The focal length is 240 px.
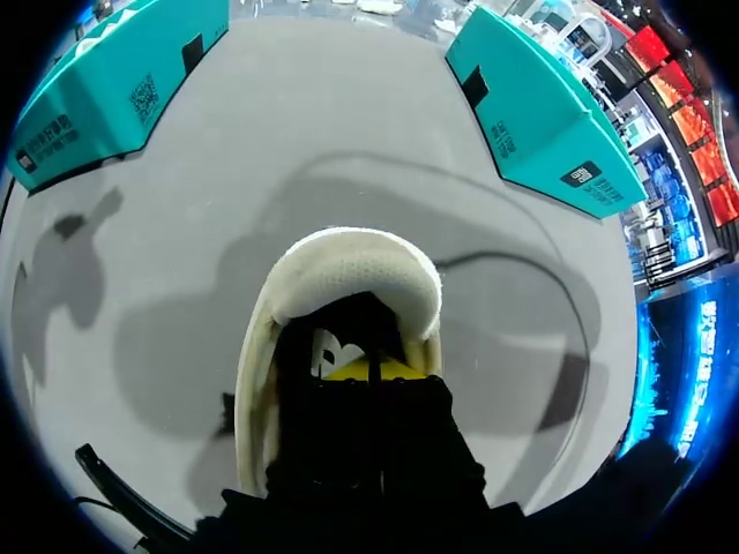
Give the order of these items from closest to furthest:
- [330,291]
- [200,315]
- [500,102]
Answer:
[330,291]
[200,315]
[500,102]

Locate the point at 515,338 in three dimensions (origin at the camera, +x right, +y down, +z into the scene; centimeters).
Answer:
(13.8, 7.2, 20.5)

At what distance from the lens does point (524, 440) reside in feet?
0.595

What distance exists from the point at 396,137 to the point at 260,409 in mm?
242

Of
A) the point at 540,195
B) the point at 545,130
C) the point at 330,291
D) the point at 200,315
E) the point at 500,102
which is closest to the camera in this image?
the point at 330,291

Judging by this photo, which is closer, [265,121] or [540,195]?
[265,121]

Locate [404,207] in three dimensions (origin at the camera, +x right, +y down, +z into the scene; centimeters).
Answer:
(2.5, -4.9, 20.1)

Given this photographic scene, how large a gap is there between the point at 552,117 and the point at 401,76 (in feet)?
0.657

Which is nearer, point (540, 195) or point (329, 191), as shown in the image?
point (329, 191)

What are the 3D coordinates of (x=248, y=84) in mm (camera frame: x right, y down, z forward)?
(-139, -200, 189)

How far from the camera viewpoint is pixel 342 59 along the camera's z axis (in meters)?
0.237

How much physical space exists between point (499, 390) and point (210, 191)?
30.4cm

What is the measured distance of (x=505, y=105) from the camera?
0.221 m

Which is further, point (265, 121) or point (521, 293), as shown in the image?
point (521, 293)

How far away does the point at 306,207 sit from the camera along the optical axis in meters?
0.176

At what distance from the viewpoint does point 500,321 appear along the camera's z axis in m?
0.204

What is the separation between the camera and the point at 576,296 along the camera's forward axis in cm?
25.8

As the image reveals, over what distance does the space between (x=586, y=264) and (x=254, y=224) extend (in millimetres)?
447

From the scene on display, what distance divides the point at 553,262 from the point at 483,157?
0.160 metres

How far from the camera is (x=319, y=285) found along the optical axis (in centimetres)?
7.2

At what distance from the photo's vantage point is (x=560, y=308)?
239 mm

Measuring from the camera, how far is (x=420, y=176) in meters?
0.216

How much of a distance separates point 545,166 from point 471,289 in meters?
0.179
